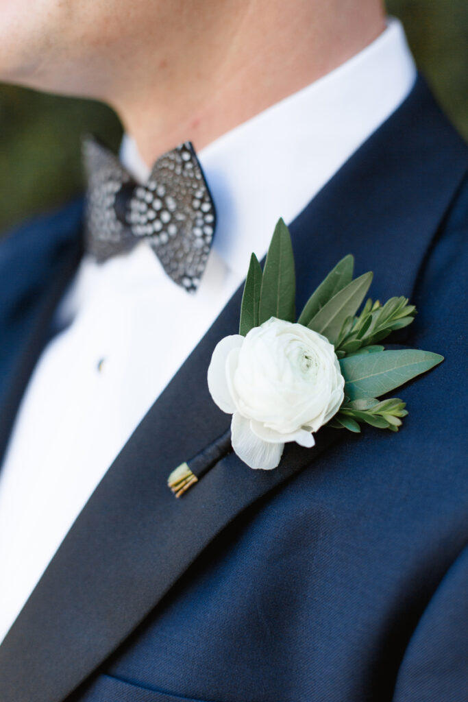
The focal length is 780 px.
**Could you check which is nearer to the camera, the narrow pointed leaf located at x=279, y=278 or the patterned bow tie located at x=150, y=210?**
Pretty sure it's the narrow pointed leaf.

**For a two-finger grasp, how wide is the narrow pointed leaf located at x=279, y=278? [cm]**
Best guess: 1.2 cm.

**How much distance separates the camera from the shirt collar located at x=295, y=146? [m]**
Around 0.347 m.

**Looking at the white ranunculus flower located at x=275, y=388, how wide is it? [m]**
0.050 m or so.

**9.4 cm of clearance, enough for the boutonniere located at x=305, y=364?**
Yes.

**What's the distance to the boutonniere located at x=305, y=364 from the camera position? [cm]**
Maybe 26.7 cm.

